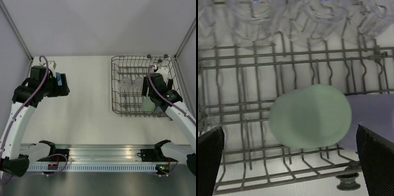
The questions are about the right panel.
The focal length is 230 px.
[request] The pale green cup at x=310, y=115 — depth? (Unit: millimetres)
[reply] 216 millimetres
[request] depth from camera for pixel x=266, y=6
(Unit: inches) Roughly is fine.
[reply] 11 inches
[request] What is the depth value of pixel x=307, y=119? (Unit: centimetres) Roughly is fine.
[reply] 22 centimetres
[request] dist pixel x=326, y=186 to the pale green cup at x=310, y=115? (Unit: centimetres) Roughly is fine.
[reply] 19 centimetres
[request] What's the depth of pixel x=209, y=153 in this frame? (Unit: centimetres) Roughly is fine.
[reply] 12 centimetres
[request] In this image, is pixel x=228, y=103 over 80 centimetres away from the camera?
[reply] Nope
